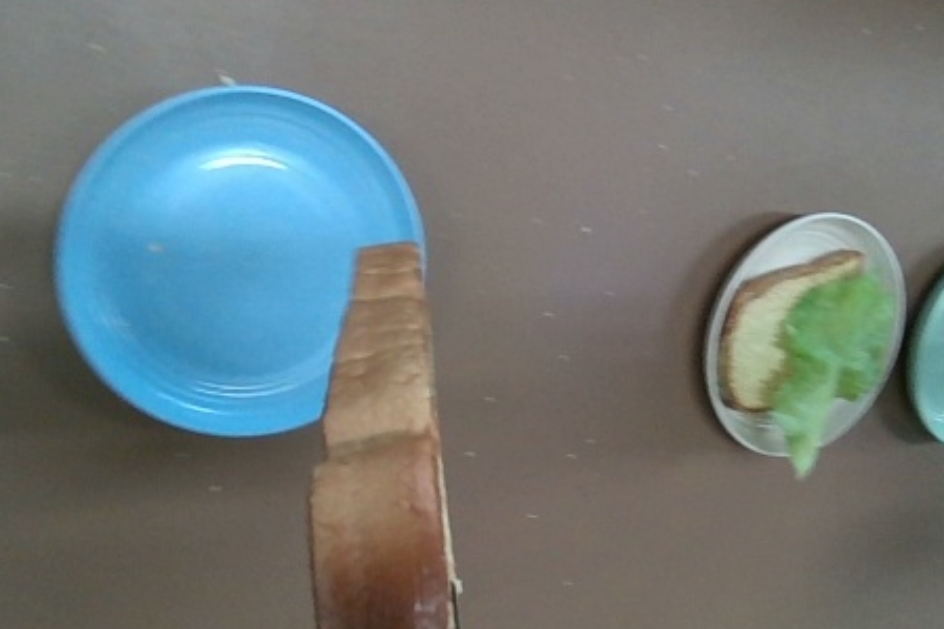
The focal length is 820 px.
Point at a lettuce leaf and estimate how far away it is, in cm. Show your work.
Location: (837, 329)
Edges: (802, 477), (849, 278)
Apparent size = sqrt((849 - 802)^2 + (477 - 278)^2) = 204 px
True size ≈ 16.0 cm
Depth = focal length * true size / apparent size = 820 * 16.0 / 204 = 64.3 cm
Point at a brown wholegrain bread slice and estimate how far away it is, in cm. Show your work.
Location: (753, 360)
Edges: (723, 393), (814, 259)
Apparent size = sqrt((814 - 723)^2 + (393 - 259)^2) = 162 px
True size ≈ 12.7 cm
Depth = focal length * true size / apparent size = 820 * 12.7 / 162 = 64.3 cm
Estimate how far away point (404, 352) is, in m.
0.146
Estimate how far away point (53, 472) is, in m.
0.463
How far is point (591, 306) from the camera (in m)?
0.579
